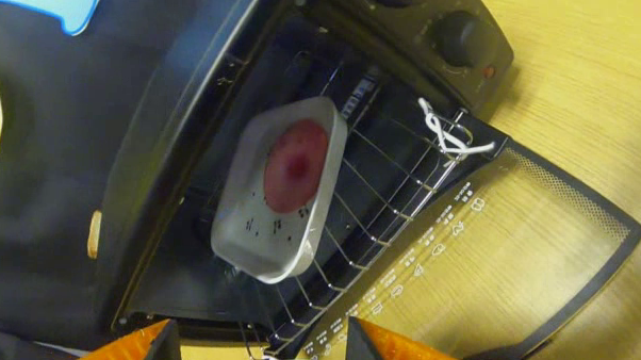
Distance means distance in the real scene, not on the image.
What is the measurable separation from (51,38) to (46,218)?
41.1cm

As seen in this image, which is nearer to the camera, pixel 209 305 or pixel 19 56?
pixel 209 305

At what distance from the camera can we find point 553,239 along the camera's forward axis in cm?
17.5

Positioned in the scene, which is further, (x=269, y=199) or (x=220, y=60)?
(x=269, y=199)

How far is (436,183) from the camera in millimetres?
211

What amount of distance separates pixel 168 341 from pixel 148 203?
0.250ft

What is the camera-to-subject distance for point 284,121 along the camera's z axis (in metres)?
0.317

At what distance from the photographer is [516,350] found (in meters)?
0.155

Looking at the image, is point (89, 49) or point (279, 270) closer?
point (279, 270)

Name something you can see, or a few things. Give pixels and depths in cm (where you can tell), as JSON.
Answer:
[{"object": "white tray", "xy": [275, 195], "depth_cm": 28.9}, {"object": "white string", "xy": [447, 140]}, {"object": "wire rack", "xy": [385, 200]}, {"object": "pale wooden bench", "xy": [621, 41]}, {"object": "black toaster oven", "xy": [323, 63]}]

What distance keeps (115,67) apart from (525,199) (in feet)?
1.985

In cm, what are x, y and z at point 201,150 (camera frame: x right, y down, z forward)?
(-5.4, -1.6, 15.1)

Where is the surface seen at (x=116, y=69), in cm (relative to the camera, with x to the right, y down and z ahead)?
(-34.0, -22.1, 48.2)

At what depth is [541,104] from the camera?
0.697 ft

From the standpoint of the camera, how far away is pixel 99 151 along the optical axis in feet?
1.743

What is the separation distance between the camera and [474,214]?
22.9 cm

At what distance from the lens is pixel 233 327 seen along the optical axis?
0.820 feet

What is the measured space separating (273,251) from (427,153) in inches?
5.57
